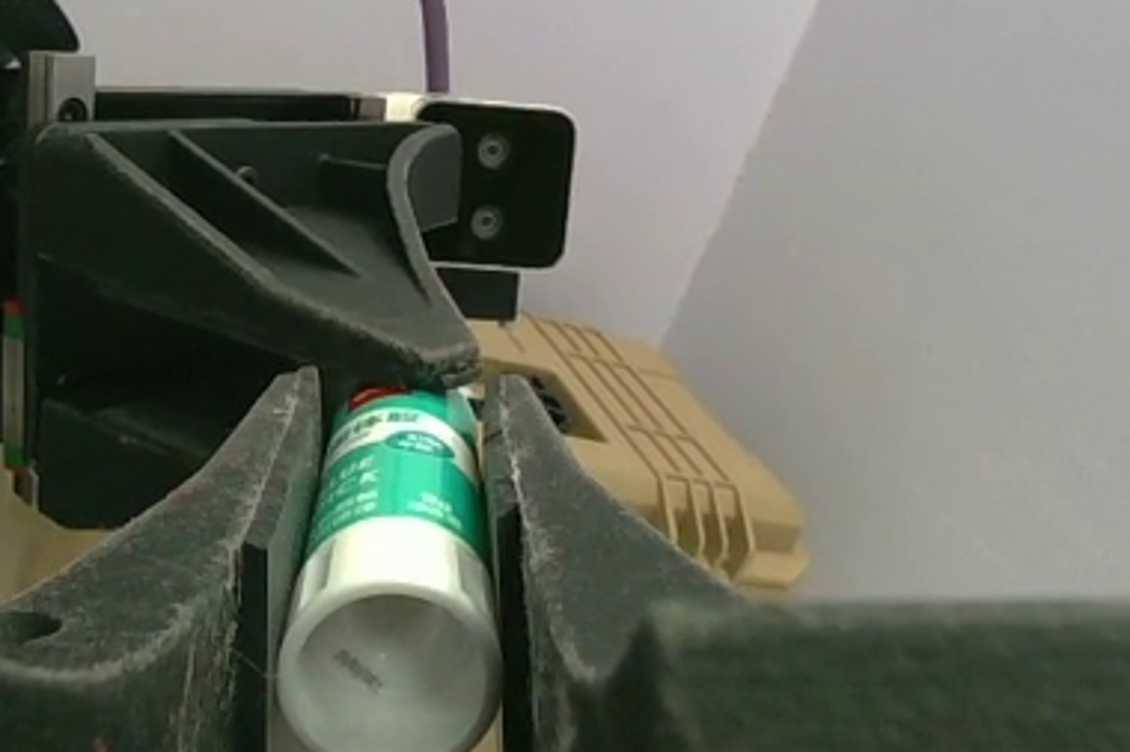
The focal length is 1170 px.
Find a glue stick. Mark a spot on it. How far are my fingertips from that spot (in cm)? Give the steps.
Where the fingertips would meet: at (415, 405), depth ≈ 14.9 cm
Glue stick: at (388, 652), depth ≈ 10.1 cm
Ahead = object depth - fingertip depth = 10.1 - 14.9 = -4.8 cm
Right of the fingertips ≈ -0.1 cm
Down from the fingertips ≈ 1.5 cm
Distance = √(ahead² + right² + down²) = √((-4.8)² + (-0.1)² + 1.5²) = 5.0 cm
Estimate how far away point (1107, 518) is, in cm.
61.2
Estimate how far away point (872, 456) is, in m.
0.745
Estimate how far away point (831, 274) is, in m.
0.797
